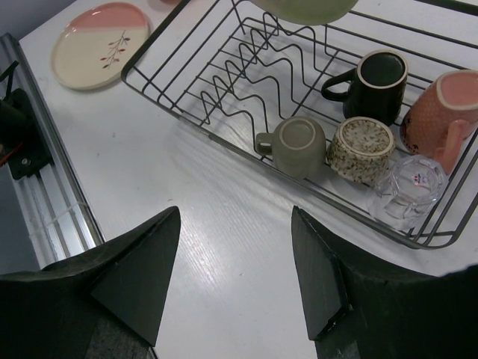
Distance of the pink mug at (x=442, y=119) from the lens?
About 28.2 centimetres from the camera.
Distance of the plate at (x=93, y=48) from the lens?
About 57.4 centimetres from the camera.
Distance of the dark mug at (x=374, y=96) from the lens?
About 31.4 centimetres from the camera.
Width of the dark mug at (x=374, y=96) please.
About 8.0 centimetres across.
